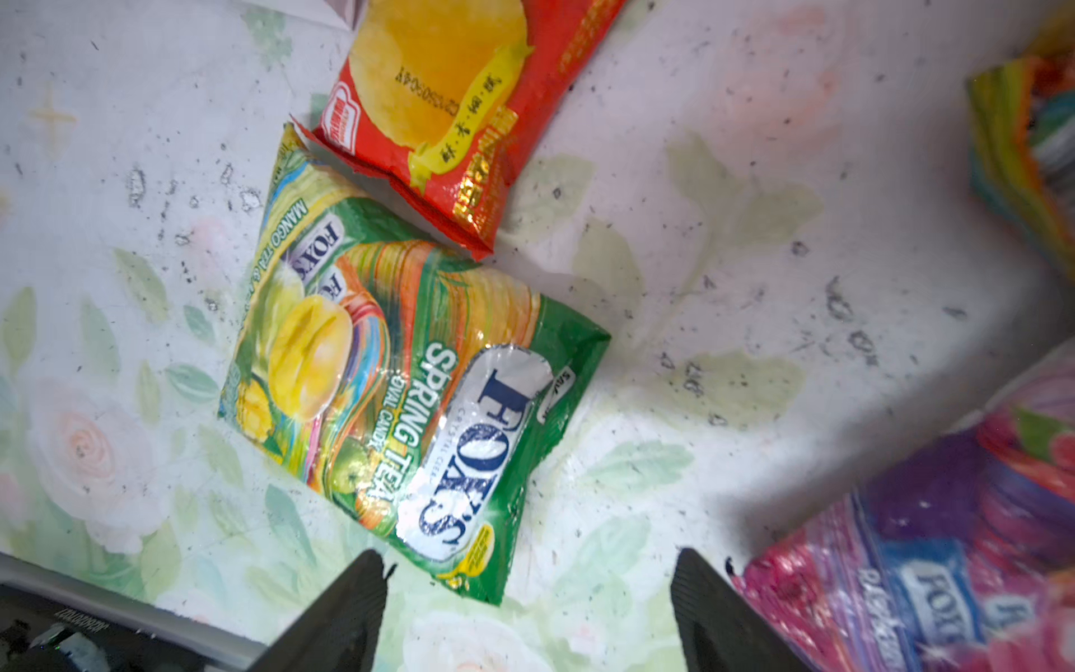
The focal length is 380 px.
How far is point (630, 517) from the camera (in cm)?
16.0
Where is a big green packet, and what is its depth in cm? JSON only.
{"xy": [409, 374], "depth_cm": 13.9}
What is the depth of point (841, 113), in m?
0.120
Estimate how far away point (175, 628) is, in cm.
24.1
